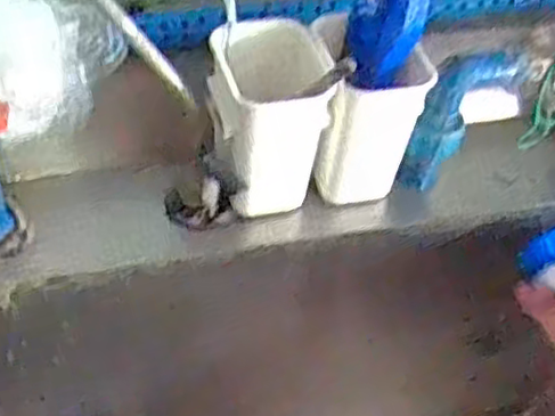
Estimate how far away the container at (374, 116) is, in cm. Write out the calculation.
Endpoints: (344, 12), (347, 205)
Actual span ≈ 14.2 cm
Span in pixels = √((347 − 344)² + (205 − 12)²) = 193 px
Focal length ≈ 790 px
Depth = focal length × actual span / span in pixels = 790 × 14.2 / 193 = 58.1 cm
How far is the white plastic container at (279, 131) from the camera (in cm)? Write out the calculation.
Endpoints: (260, 19), (294, 210)
Actual span ≈ 13.8 cm
Span in pixels = √((294 − 260)² + (210 − 19)²) = 194 px
Depth = focal length × actual span / span in pixels = 790 × 13.8 / 194 = 56.2 cm
